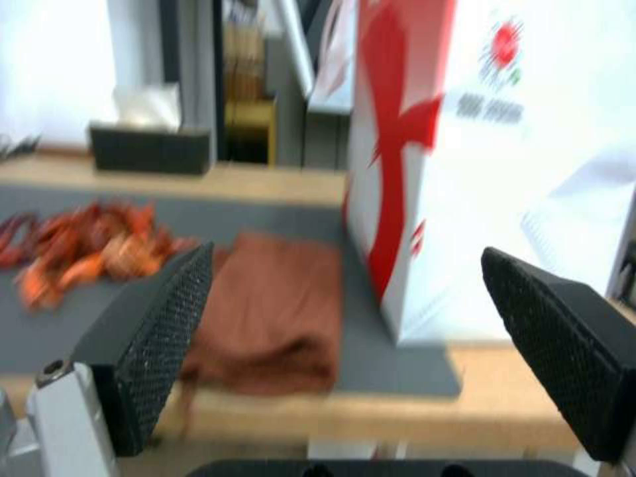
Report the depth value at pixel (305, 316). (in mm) 286 mm
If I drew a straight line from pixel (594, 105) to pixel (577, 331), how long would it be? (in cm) 26.8 cm
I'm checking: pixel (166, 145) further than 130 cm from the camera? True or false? false
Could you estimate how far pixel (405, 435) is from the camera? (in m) 0.255 m
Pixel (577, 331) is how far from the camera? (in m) 0.081 m
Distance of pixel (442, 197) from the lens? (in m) 0.259 m
